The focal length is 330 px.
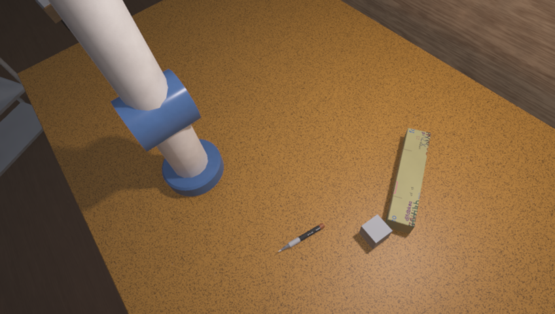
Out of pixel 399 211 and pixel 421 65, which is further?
pixel 421 65

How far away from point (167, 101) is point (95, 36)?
0.13 meters

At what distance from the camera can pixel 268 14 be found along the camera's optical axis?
0.94 metres

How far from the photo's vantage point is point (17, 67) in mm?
1936

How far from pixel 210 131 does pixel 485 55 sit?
0.65 metres

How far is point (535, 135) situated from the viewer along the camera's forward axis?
653 millimetres

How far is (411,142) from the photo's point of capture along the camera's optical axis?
0.63 m

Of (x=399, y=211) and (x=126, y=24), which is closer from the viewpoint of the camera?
(x=126, y=24)

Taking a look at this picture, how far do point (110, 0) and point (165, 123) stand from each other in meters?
0.17

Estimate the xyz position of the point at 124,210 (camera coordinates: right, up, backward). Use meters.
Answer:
(-0.303, -0.106, -0.657)

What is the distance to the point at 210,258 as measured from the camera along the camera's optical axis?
0.59 metres

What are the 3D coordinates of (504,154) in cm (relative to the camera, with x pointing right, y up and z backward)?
(43.7, 0.4, -63.8)

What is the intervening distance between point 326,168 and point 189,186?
268mm

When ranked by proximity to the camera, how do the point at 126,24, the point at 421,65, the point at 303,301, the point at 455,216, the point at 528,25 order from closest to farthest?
the point at 126,24, the point at 303,301, the point at 455,216, the point at 528,25, the point at 421,65

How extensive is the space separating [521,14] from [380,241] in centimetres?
52.7

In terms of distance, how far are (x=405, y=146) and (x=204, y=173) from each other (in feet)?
1.27

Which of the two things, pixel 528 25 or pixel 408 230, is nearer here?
pixel 408 230

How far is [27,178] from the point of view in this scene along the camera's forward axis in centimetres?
150.4

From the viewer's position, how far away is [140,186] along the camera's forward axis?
0.68 meters

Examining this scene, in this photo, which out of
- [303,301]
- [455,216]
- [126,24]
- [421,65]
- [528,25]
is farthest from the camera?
[421,65]

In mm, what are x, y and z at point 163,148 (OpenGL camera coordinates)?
(-191, 14, -554)

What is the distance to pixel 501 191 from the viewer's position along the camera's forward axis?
0.60 m

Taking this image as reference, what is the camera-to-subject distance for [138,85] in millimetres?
443
